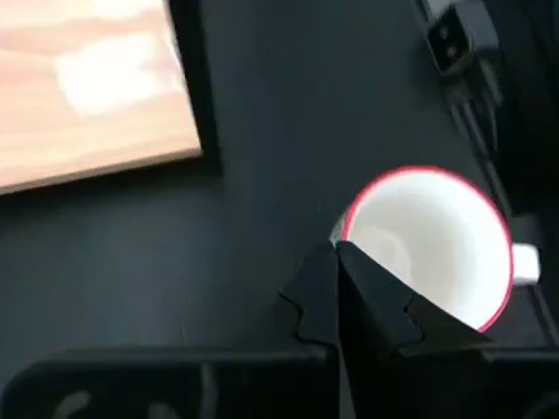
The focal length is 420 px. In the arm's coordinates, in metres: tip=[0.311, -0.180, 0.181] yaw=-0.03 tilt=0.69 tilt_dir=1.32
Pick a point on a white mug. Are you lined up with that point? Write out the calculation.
White mug: pixel (421, 220)
Going straight down, the gripper lands at: (264, 303)
Offset right in the image ≈ 0.075 m
Offset up in the image ≈ 0.039 m
Image right, in the arm's axes = (cos(yaw), sin(yaw)) = (cos(-0.03), sin(-0.03)) = (1.000, -0.030)
Image up, in the arm's axes = (-sin(yaw), cos(yaw)) = (0.030, 1.000)
Move = offset right × image right + offset up × image up = 0.075 × (1.000, -0.030) + 0.039 × (0.030, 1.000) = (0.076, 0.037) m
New position = tip + move = (0.311, -0.180) + (0.076, 0.037) = (0.387, -0.143) m
Distance to move = √(0.076² + 0.037²) = 0.085 m
Lined up (within 0.02 m)? 0.085 ≥ 0.02, so no
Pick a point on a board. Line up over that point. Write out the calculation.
Board: pixel (32, 88)
Going straight down, the gripper lands at: (264, 303)
Offset right in the image ≈ -0.150 m
Offset up in the image ≈ 0.122 m
Image right, in the arm's axes = (cos(yaw), sin(yaw)) = (cos(-0.03), sin(-0.03)) = (1.000, -0.030)
Image up, in the arm's axes = (-sin(yaw), cos(yaw)) = (0.030, 1.000)
Move = offset right × image right + offset up × image up = -0.150 × (1.000, -0.030) + 0.122 × (0.030, 1.000) = (-0.146, 0.127) m
New position = tip + move = (0.311, -0.180) + (-0.146, 0.127) = (0.165, -0.053) m
Distance to move = √((-0.146)² + 0.127²) = 0.194 m
Lined up before moving (within 0.02 m)? 0.194 ≥ 0.02, so no
